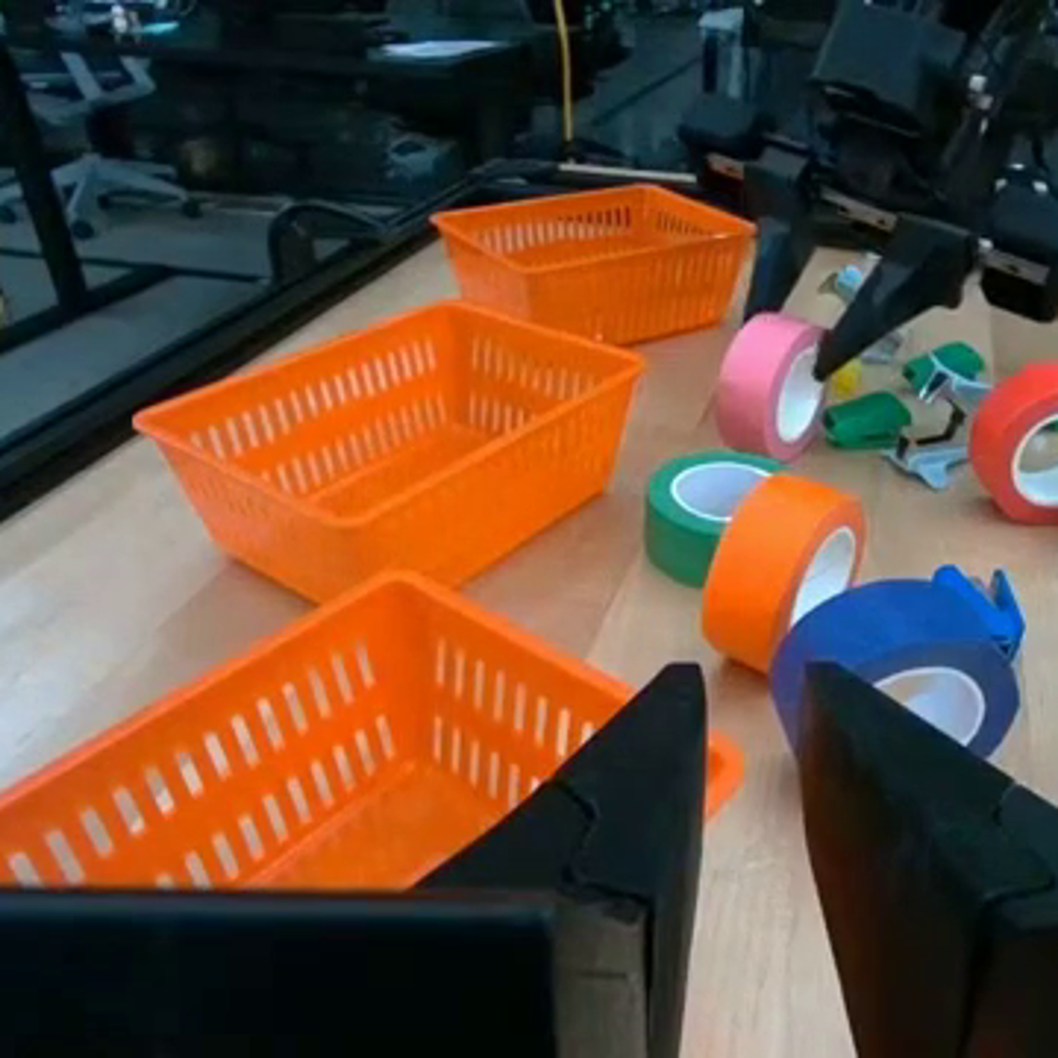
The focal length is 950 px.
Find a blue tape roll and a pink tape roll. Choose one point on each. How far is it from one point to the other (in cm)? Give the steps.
Blue tape roll: pixel (894, 627), depth ~ 23.5 cm
Pink tape roll: pixel (771, 395), depth ~ 39.3 cm
Difference across the image ~ 8.2 cm
Depth difference = 39.3 - 23.5 = 15.8 cm
Straight-line distance = sqrt(difference across the image**2 + depth difference**2) = sqrt(8.2**2 + 15.8**2) = 17.8 cm
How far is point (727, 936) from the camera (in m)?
0.230
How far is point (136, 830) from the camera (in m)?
0.208
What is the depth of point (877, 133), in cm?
39.7
